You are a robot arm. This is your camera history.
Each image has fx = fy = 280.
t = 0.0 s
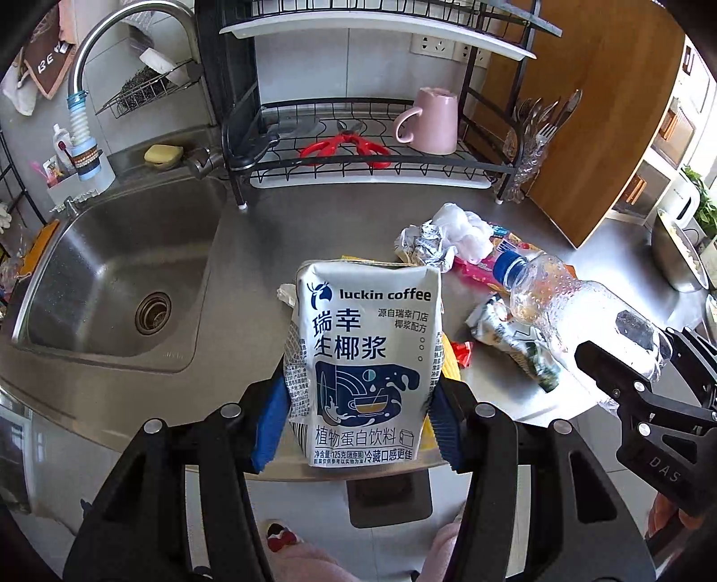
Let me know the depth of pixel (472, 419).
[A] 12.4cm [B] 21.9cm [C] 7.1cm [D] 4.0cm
C

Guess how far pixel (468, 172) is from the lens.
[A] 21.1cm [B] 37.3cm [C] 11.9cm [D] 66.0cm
B

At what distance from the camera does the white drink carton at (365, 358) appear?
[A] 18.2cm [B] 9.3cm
B

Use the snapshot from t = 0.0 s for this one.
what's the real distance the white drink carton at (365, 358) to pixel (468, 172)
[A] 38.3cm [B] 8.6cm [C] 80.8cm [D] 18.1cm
A

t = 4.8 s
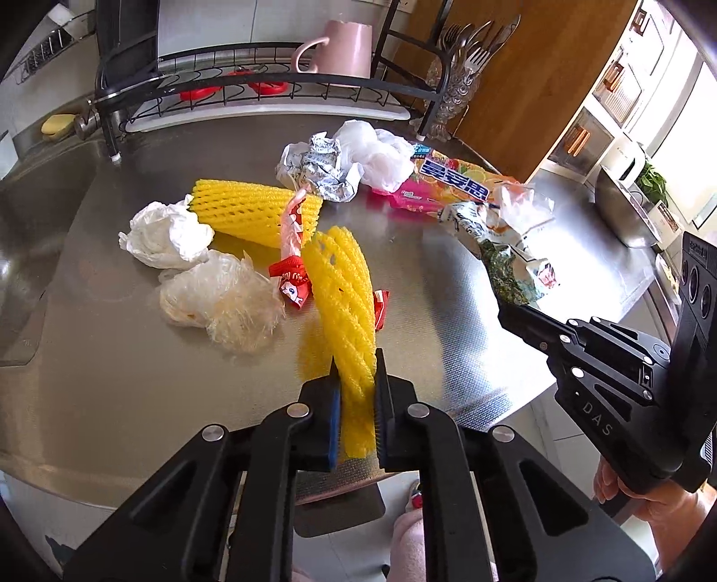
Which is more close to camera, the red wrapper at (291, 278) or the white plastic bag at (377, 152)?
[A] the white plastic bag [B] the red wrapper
B

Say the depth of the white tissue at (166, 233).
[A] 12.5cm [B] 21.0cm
A

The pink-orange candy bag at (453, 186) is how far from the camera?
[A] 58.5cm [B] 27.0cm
B

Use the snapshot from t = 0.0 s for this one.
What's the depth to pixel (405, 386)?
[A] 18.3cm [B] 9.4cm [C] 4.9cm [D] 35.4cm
B

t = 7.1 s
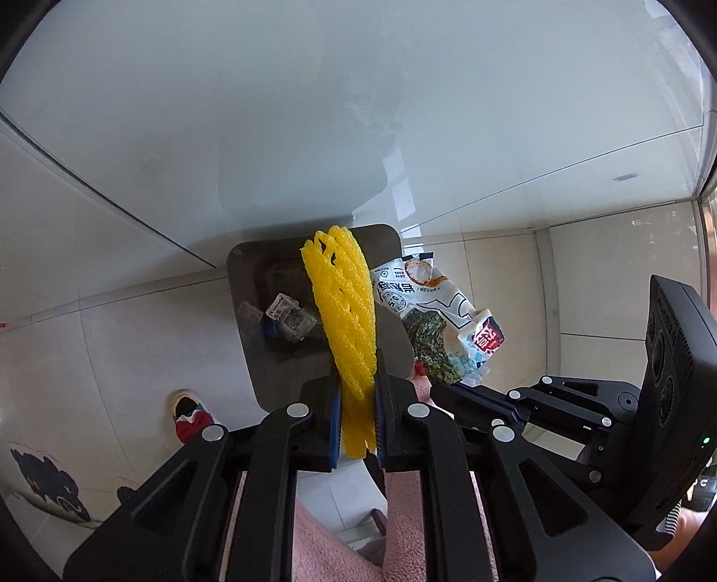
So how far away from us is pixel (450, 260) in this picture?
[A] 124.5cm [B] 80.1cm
B

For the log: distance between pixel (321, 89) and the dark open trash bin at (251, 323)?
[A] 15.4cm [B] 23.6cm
B

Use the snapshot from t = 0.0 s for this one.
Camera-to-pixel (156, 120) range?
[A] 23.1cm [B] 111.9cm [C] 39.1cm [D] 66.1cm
C

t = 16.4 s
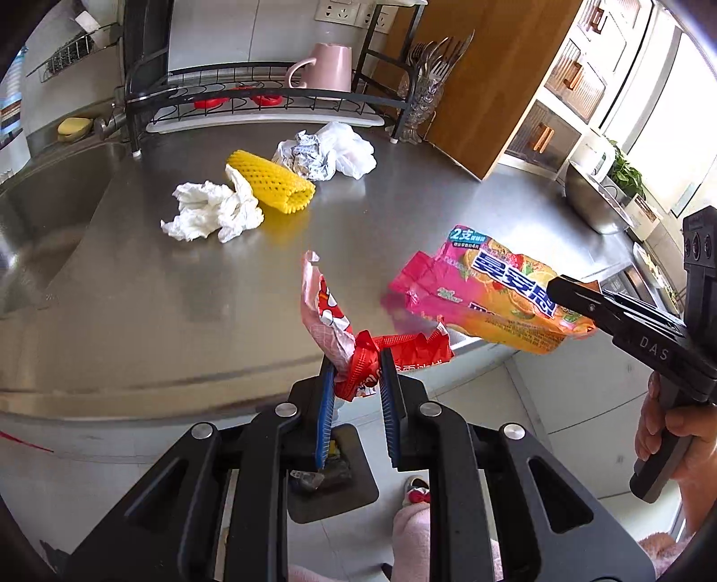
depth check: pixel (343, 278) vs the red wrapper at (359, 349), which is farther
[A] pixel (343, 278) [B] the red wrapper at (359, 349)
A

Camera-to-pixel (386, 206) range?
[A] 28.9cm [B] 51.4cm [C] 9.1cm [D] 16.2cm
A

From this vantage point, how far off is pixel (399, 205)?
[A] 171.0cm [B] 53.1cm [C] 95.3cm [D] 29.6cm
D

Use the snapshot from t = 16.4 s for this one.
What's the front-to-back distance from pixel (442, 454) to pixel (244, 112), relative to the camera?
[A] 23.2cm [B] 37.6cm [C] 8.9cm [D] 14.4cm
A

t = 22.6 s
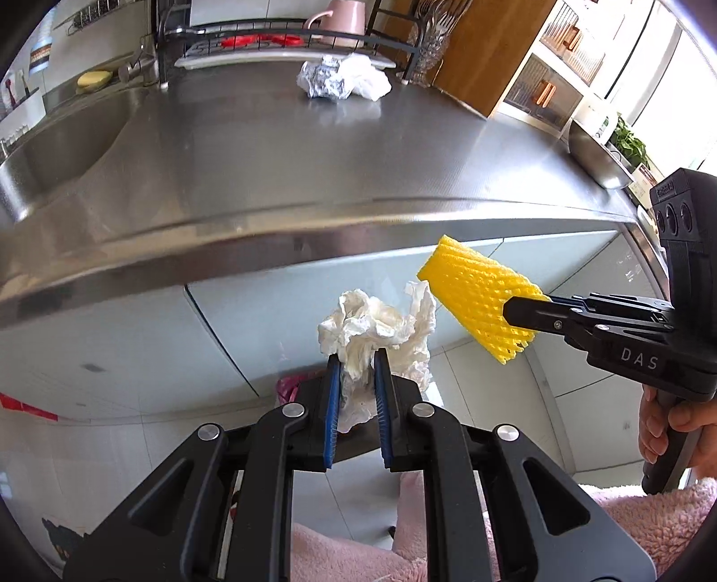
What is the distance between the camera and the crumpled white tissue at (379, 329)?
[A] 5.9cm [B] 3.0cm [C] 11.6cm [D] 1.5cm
C

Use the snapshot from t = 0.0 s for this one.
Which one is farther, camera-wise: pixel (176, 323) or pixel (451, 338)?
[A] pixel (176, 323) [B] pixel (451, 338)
A

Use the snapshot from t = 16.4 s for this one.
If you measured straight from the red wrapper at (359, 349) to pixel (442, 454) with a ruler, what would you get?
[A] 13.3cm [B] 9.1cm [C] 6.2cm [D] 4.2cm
C

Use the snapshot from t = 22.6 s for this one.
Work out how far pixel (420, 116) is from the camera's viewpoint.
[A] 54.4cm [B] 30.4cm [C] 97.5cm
B

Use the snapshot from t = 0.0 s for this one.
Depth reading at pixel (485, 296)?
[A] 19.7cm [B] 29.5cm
B

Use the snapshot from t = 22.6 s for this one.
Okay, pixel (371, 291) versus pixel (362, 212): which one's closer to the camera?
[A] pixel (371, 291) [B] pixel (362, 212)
B

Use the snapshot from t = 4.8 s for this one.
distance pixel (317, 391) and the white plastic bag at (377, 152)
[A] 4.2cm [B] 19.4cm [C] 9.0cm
B

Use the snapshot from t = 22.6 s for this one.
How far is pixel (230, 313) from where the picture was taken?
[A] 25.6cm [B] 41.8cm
A

